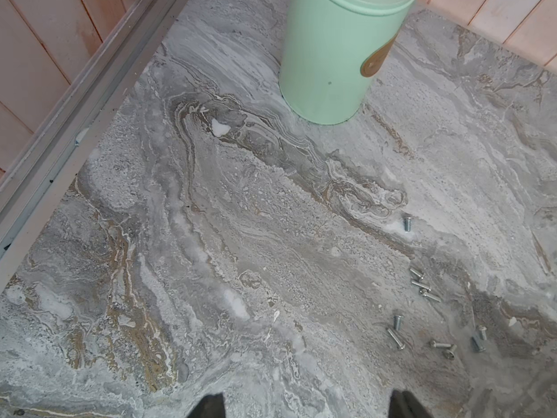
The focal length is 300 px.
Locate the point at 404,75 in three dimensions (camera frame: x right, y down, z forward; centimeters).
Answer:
(16.8, -16.3, 39.7)

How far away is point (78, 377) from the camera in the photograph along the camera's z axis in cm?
26.0

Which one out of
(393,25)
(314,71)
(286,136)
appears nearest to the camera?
(393,25)

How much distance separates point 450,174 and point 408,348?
0.665 ft

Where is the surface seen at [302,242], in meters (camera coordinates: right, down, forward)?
(0.026, 0.034, 0.313)

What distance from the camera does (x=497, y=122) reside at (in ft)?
1.275

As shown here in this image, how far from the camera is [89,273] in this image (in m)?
0.288

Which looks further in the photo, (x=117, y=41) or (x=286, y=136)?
(x=117, y=41)

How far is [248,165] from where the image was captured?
0.336m

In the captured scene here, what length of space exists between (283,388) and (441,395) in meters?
0.160

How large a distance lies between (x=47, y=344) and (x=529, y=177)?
1.803 feet

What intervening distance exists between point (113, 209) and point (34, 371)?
140 millimetres

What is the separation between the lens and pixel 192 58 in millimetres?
371

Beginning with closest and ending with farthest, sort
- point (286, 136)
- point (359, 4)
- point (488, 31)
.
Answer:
1. point (359, 4)
2. point (286, 136)
3. point (488, 31)

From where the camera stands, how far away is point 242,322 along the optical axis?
284 millimetres

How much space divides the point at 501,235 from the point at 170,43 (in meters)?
0.442

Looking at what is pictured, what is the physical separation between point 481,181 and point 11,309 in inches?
19.64

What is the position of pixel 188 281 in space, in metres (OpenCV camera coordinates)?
(-0.084, 0.065, 0.292)

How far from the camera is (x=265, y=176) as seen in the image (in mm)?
333

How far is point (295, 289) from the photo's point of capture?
29.8cm

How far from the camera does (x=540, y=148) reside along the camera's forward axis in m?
0.382

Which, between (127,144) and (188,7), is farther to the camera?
(188,7)
